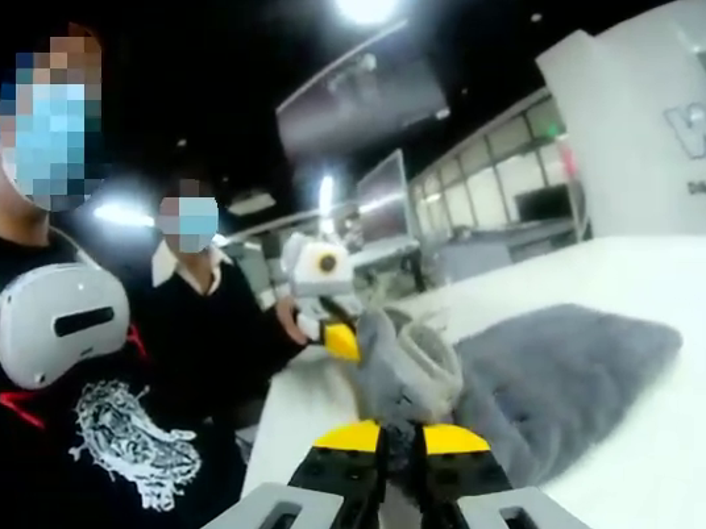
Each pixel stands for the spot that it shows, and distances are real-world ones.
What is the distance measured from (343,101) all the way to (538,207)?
3658 millimetres

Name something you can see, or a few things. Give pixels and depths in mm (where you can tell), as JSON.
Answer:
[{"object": "white table", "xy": [692, 453]}, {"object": "towel", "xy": [560, 374], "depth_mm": 148}]

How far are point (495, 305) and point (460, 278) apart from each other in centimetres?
240.1

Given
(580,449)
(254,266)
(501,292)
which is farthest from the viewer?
(254,266)

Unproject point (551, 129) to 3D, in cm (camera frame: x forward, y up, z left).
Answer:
(265.4, 187.5, -245.9)

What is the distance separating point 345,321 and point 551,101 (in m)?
3.988

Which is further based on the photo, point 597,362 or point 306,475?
point 597,362

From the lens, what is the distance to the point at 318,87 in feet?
2.561

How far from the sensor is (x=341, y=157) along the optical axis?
0.823 metres

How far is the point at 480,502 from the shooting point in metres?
0.046

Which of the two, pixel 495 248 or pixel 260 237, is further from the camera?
pixel 260 237

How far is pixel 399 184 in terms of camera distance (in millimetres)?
679

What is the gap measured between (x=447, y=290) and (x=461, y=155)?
479.8 centimetres

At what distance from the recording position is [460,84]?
2922mm

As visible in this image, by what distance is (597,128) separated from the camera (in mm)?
1600

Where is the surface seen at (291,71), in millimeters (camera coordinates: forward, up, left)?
(2138, 1825, 644)

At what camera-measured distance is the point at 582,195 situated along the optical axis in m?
1.905

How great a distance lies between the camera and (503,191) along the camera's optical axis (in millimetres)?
3873
